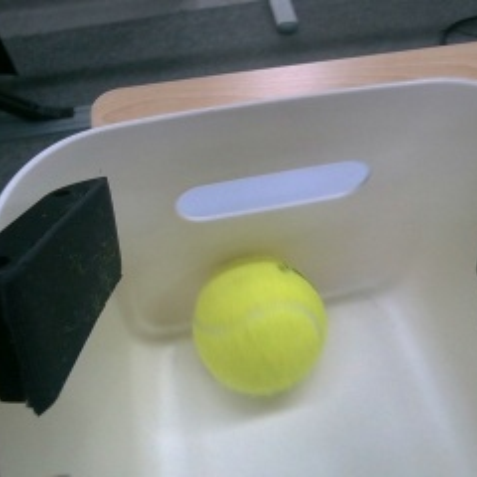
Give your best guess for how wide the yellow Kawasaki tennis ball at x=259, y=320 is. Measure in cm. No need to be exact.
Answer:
6 cm
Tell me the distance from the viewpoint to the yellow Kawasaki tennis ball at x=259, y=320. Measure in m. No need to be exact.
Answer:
0.20 m
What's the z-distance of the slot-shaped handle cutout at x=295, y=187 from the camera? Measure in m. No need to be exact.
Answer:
0.29 m
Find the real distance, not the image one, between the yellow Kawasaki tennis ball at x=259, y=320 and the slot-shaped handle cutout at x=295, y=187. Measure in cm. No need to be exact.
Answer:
12 cm
